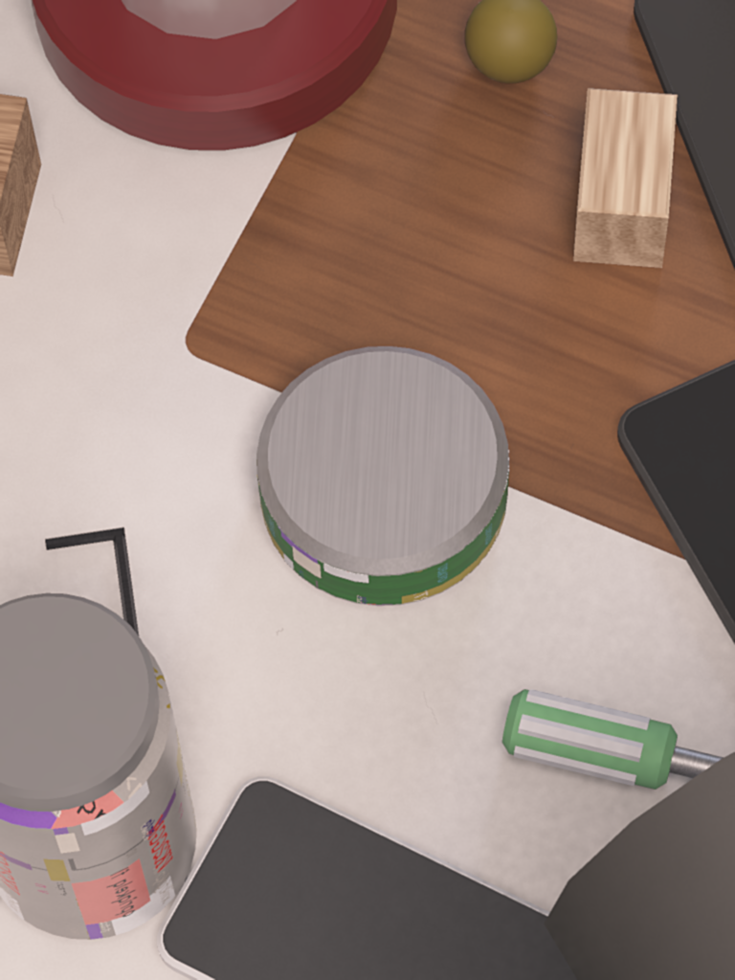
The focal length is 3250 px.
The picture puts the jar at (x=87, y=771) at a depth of 935 mm.
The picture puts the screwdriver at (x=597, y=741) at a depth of 1057 mm.
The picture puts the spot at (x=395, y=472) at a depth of 1085 mm.
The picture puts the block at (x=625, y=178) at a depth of 1127 mm.
